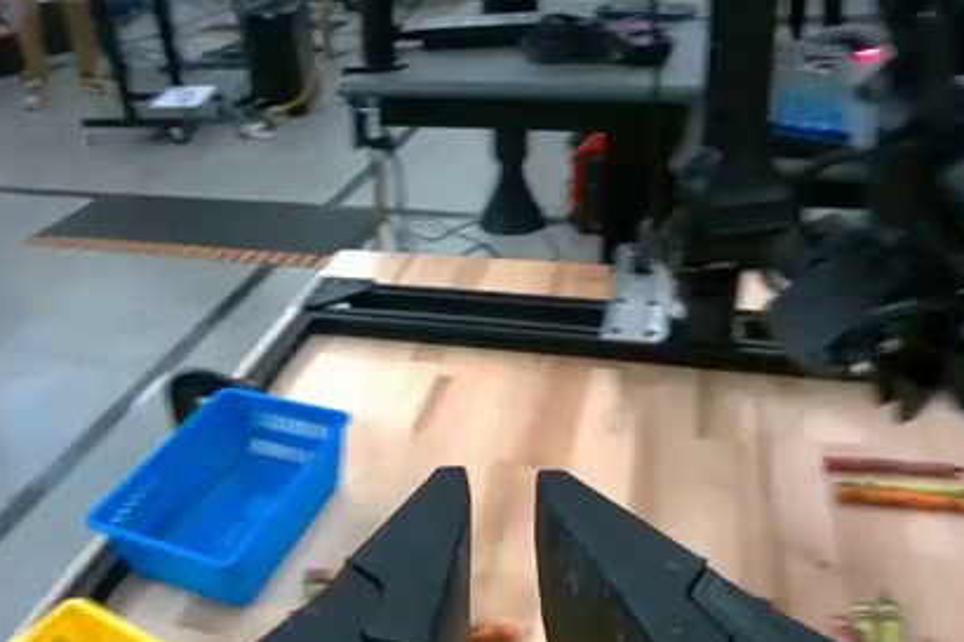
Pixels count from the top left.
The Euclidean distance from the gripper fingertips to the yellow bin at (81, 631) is 39.2 centimeters.
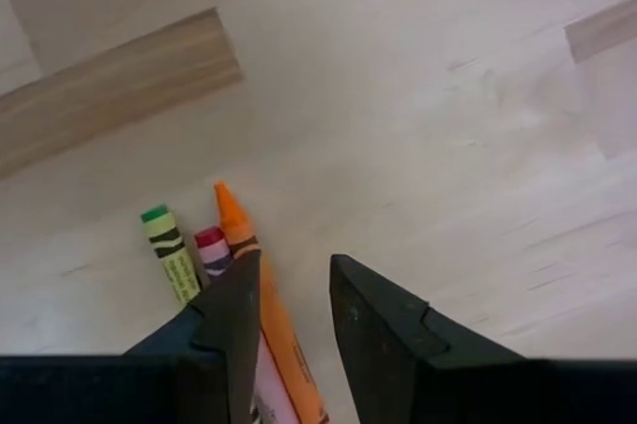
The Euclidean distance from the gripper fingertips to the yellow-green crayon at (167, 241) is 3.7 centimeters.
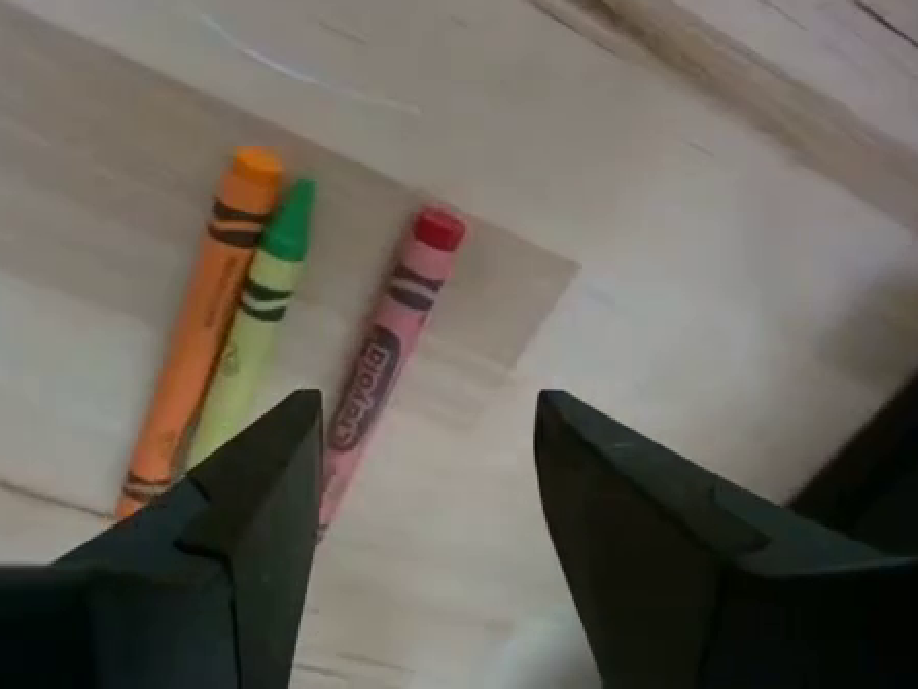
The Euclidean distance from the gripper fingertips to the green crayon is 4.3 centimeters.
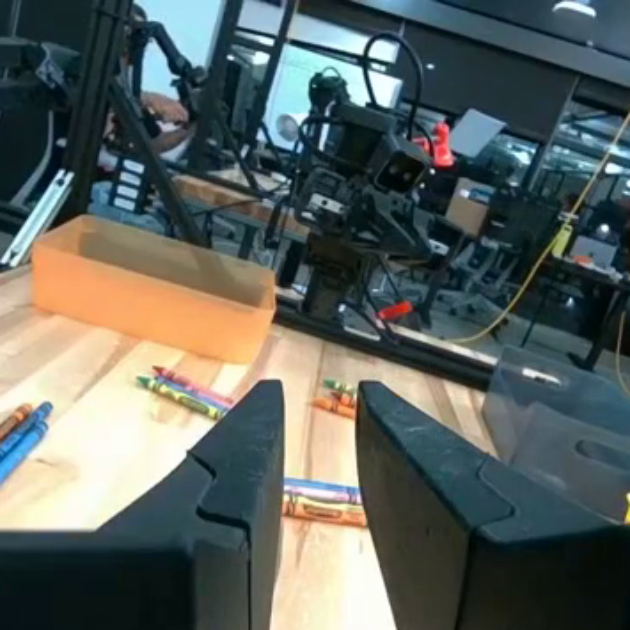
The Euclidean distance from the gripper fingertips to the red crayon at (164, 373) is 43.3 centimeters.
